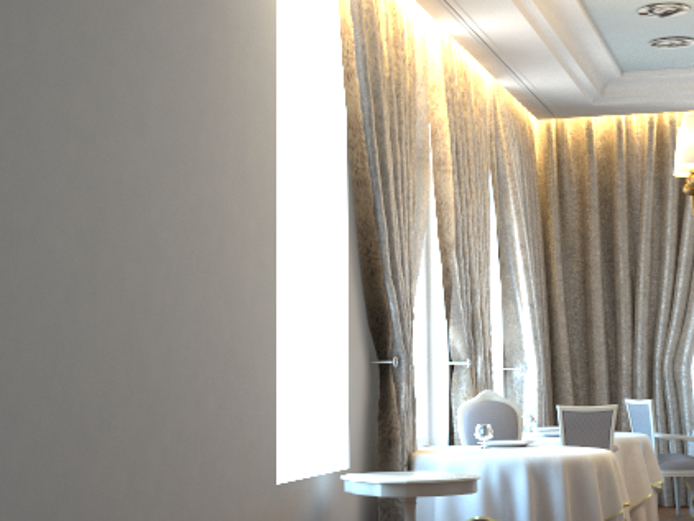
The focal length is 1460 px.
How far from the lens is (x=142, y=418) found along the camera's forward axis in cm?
646

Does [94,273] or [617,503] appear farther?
[617,503]

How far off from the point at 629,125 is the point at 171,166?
9.55 meters

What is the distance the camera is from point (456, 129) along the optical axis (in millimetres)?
12049

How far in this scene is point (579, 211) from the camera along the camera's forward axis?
1568 cm

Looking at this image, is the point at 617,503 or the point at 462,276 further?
the point at 462,276

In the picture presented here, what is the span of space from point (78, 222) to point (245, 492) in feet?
7.44

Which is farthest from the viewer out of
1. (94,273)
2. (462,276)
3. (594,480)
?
(462,276)

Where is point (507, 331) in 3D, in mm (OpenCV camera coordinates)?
(1570, 685, 14336)

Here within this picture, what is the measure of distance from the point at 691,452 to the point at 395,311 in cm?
535

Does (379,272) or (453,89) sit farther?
(453,89)

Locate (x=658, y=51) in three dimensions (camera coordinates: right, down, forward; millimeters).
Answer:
(2914, -1952, 13505)

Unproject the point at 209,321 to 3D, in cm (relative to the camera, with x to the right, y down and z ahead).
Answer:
(-68, 30, 723)

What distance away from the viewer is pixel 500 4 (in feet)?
35.0

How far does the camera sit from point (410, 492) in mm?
8360

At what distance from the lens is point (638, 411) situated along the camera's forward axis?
1369 cm

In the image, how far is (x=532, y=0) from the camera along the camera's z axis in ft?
35.4

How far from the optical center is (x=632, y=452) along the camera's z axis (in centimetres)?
1210

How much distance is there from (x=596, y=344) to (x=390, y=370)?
5782 millimetres

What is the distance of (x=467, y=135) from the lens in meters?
12.4

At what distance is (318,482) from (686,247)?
7396mm

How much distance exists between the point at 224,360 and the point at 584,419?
4.66 metres

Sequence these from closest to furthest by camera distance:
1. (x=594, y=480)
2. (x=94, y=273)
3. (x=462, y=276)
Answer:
1. (x=94, y=273)
2. (x=594, y=480)
3. (x=462, y=276)
